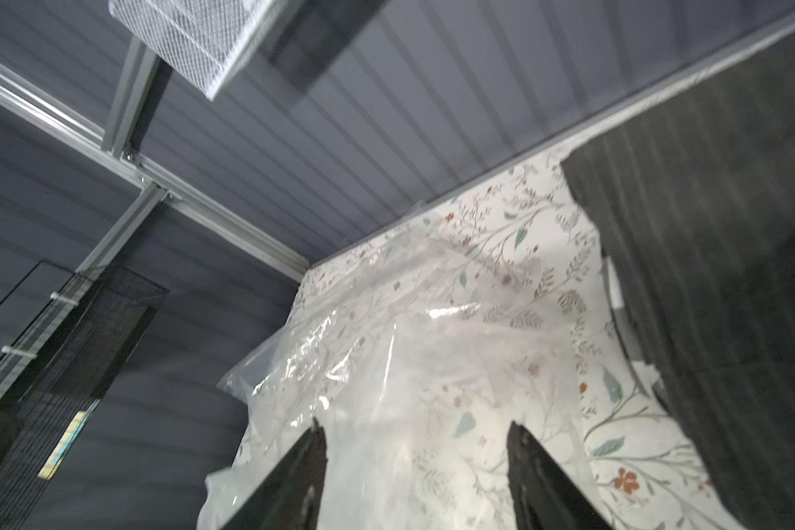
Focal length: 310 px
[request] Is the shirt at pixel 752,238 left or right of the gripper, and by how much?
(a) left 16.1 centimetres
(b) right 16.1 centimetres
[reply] (b)
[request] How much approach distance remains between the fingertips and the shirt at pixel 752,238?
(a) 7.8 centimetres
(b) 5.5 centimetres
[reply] (a)
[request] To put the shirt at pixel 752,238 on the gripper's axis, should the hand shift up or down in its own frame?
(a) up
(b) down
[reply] (a)
